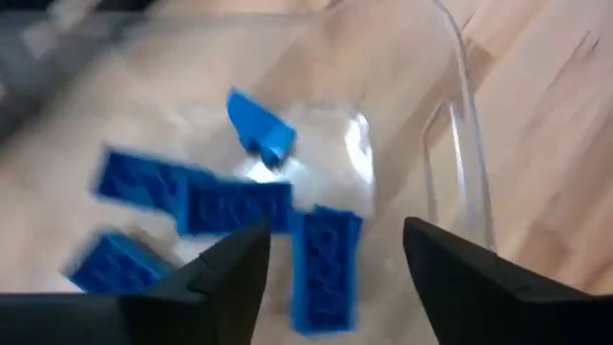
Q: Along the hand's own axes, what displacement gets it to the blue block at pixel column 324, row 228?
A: 0.1 in to the left, 1.2 in down and 2.2 in forward.
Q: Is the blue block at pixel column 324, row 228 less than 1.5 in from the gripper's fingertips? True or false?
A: False.
